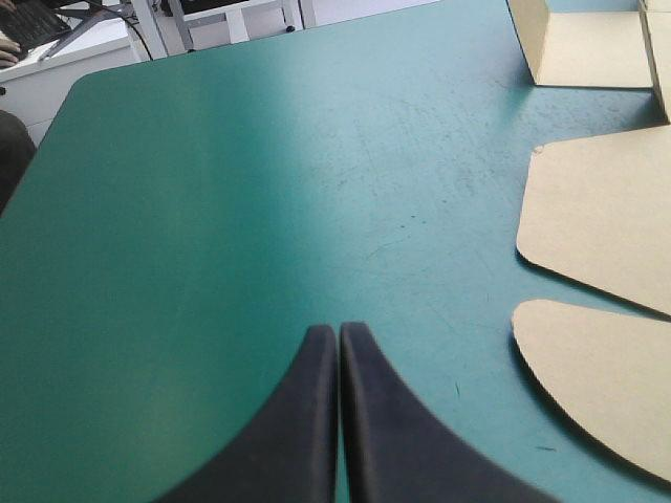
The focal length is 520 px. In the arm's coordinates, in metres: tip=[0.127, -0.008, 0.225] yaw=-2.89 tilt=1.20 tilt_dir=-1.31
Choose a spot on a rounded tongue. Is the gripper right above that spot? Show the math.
Rounded tongue: pixel (599, 387)
Going straight down, the gripper lands: below the picture
Offset right in the picture ≈ 0.135 m
Offset up in the picture ≈ 0.081 m
Picture right, in the arm's axes = (cos(yaw), sin(yaw)) = (cos(-2.89), sin(-2.89)) = (-0.969, -0.249)
Picture up, in the arm's axes = (-sin(yaw), cos(yaw)) = (0.249, -0.969)
Move = offset right · picture right + offset up · picture up = 0.135 · (-0.969, -0.249) + 0.081 · (0.249, -0.969) = (-0.111, -0.112) m
New position = tip + move = (0.127, -0.008) + (-0.111, -0.112) = (0.016, -0.120) m
Distance to move = √((-0.111)² + (-0.112)²) = 0.158 m
Lined up (within 0.02 m)? 0.158 ≥ 0.02, so no
